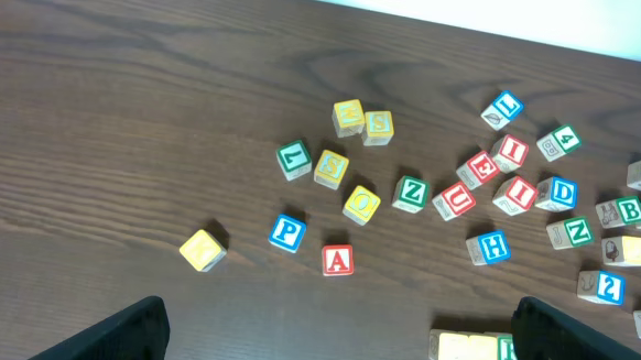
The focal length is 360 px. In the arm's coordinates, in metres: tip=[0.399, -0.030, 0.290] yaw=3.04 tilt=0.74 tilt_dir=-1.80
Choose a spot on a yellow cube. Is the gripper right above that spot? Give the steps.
Yellow cube: at (204, 251)
Going straight down, the gripper lands at: (304, 300)
Error right in the picture ≈ -0.100 m
Error up in the picture ≈ 0.046 m
Picture right, in the arm's axes = (cos(yaw), sin(yaw)) = (cos(3.04), sin(3.04)) = (-0.995, 0.101)
Picture up, in the arm's axes = (-sin(yaw), cos(yaw)) = (-0.101, -0.995)
Move = error right × picture right + error up × picture up = -0.100 × (-0.995, 0.101) + 0.046 × (-0.101, -0.995) = (0.095, -0.056) m
Target = tip + move = (0.399, -0.030) + (0.095, -0.056) = (0.494, -0.086) m
Length of the move = √(0.095² + (-0.056)²) = 0.110 m
Lined up (within 0.02 m)? 0.110 ≥ 0.02, so no
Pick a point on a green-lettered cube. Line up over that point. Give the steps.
Green-lettered cube: at (412, 187)
Going straight down, the gripper lands at: (304, 300)
Error right in the picture ≈ 0.112 m
Error up in the picture ≈ 0.118 m
Picture right, in the arm's axes = (cos(yaw), sin(yaw)) = (cos(3.04), sin(3.04)) = (-0.995, 0.101)
Picture up, in the arm's axes = (-sin(yaw), cos(yaw)) = (-0.101, -0.995)
Move = error right × picture right + error up × picture up = 0.112 × (-0.995, 0.101) + 0.118 × (-0.101, -0.995) = (-0.123, -0.106) m
Target = tip + move = (0.399, -0.030) + (-0.123, -0.106) = (0.276, -0.136) m
Length of the move = √((-0.123)² + (-0.106)²) = 0.162 m
Lined up before moving (within 0.02 m)? 0.162 ≥ 0.02, so no
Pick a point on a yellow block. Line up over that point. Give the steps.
Yellow block: at (482, 344)
Going straight down, the gripper lands at: (304, 300)
Error right in the picture ≈ 0.176 m
Error up in the picture ≈ -0.040 m
Picture right, in the arm's axes = (cos(yaw), sin(yaw)) = (cos(3.04), sin(3.04)) = (-0.995, 0.101)
Picture up, in the arm's axes = (-sin(yaw), cos(yaw)) = (-0.101, -0.995)
Move = error right × picture right + error up × picture up = 0.176 × (-0.995, 0.101) + (-0.040) × (-0.101, -0.995) = (-0.171, 0.058) m
Target = tip + move = (0.399, -0.030) + (-0.171, 0.058) = (0.228, 0.028) m
Length of the move = √((-0.171)² + 0.058²) = 0.181 m
Lined up before moving (within 0.02 m)? 0.181 ≥ 0.02, so no
